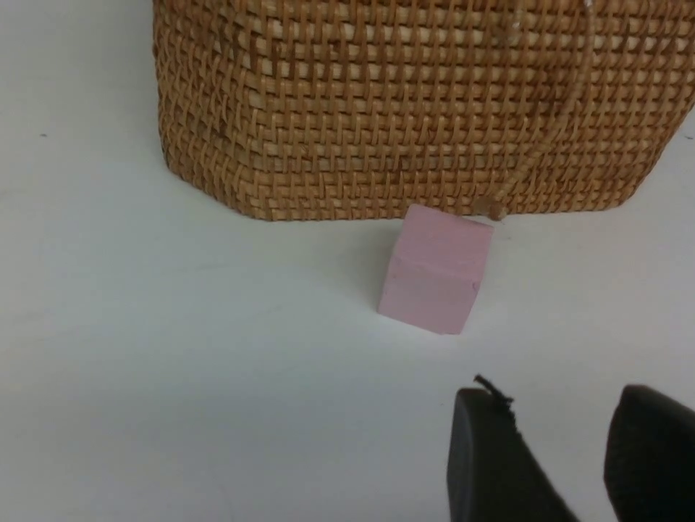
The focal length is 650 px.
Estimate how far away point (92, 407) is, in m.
0.228
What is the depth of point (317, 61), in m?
0.245
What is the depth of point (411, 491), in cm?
21.8
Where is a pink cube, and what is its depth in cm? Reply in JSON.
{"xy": [441, 245], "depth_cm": 25.1}
